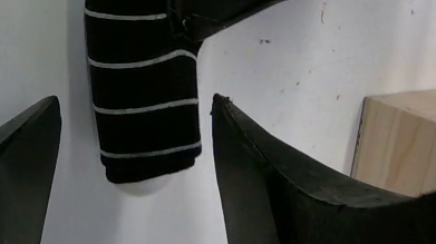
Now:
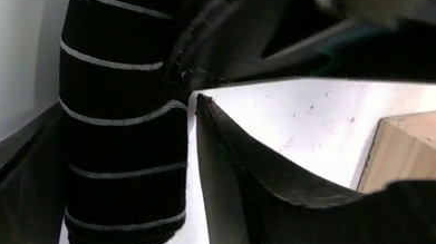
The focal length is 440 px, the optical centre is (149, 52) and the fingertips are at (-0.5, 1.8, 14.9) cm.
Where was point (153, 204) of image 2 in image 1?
[170, 134]
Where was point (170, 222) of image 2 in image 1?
[186, 149]
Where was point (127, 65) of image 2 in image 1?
[136, 16]
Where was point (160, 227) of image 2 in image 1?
[178, 153]
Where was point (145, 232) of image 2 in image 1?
[166, 157]
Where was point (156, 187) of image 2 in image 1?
[172, 119]
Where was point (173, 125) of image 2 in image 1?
[182, 65]
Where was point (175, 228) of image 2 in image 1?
[192, 155]
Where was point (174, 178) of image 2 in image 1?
[187, 110]
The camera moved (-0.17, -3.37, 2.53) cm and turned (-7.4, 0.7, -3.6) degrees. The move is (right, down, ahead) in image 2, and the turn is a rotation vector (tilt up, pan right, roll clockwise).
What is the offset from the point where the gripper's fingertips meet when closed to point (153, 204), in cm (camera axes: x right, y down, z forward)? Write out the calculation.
Match in image 1: (170, 134)
Lens distortion: small
Without the rotation = (170, 134) rotated by (7.4, -0.7, 3.6) degrees = (161, 77)
Shift in y = 77 − 204 = -127 px
Pixels from centre = 77 − 52 = 25 px
Depth = (focal length × move down − pixels from centre × move ahead) ÷ shift = (440 × (-3.37) − 25 × 2.53) ÷ (-127) = (-1482.8 − 63.25) ÷ (-127) = -1546.05 ÷ (-127) = 12.2 cm
Right of the camera = (x − centre x) × depth ÷ focal length = (153 − 149) × 12.2 ÷ 440 = 0.1 cm
Down from the camera = (y − centre y) × depth ÷ focal length = (204 − 52) × 12.2 ÷ 440 = 4.2 cm
Offset = (right, down, depth) − fingertips = (0.1, 4.2, 12.2) − (-0.5, 1.8, 14.9) = (0.6, 2.4, -2.7) cm
Would the fingertips close on that exact spot? maybe
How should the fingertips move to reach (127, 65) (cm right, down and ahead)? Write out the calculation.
Match in image 1: (136, 16)
Lens distortion: small
Without the rotation = (136, 16) rotated by (7.4, -0.7, 3.6) degrees = (134, -43)
Shift in y = -43 − 65 = -108 px
Pixels from centre = -43 − 52 = -95 px
Depth = (focal length × move down − pixels from centre × move ahead) ÷ shift = (440 × (-3.37) − (-95) × 2.53) ÷ (-108) = (-1482.8 − (-240.35)) ÷ (-108) = -1242.45 ÷ (-108) = 11.5 cm
Right of the camera = (x − centre x) × depth ÷ focal length = (127 − 149) × 11.5 ÷ 440 = -0.6 cm
Down from the camera = (y − centre y) × depth ÷ focal length = (65 − 52) × 11.5 ÷ 440 = 0.3 cm
Offset = (right, down, depth) − fingertips = (-0.6, 0.3, 11.5) − (-0.5, 1.8, 14.9) = (-0.1, -1.5, -3.4) cm
Would the fingertips close on that exact spot? no
